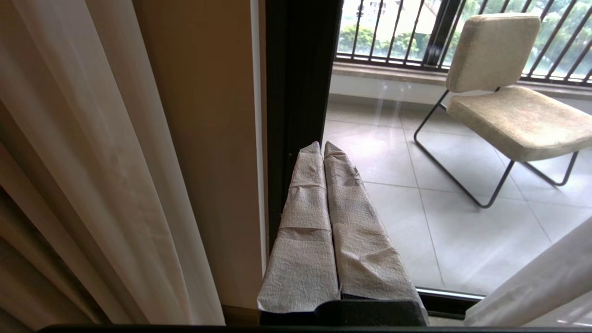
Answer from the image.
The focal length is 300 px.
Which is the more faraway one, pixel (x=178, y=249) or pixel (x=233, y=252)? pixel (x=233, y=252)
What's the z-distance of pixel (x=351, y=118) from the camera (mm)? 2030 mm
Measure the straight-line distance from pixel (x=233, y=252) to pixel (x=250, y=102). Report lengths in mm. 467 mm
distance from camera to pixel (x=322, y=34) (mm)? 543 mm
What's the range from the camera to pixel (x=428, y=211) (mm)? 1544 mm
